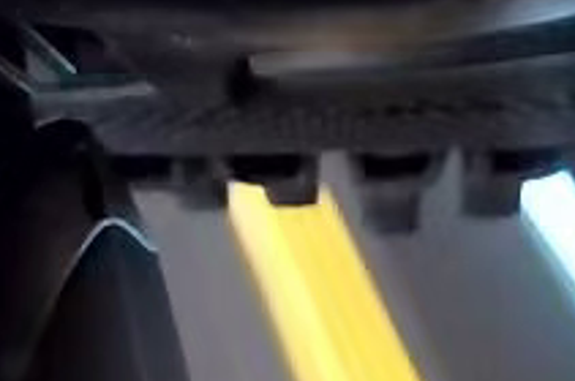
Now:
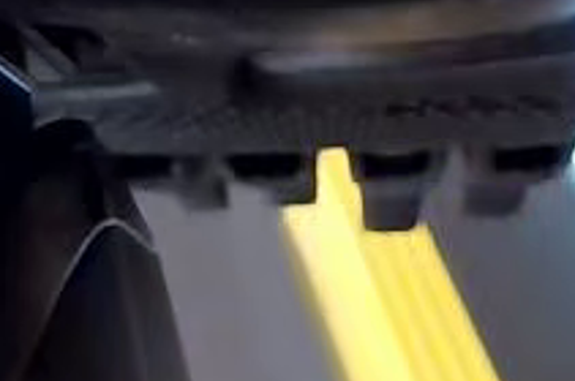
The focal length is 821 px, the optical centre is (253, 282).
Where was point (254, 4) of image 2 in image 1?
on the gripper
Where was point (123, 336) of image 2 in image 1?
on the gripper
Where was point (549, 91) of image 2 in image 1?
on the gripper
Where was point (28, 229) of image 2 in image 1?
on the gripper
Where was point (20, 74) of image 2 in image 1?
on the gripper
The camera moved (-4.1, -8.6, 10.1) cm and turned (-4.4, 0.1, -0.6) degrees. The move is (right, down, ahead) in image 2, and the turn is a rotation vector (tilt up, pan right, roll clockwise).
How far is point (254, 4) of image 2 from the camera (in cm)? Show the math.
Same point in image 1: it moves with the camera, so can't triangulate
Depth ≈ 5.8 cm
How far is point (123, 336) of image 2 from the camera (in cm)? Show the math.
Same point in image 1: it moves with the camera, so can't triangulate
Depth ≈ 6.9 cm
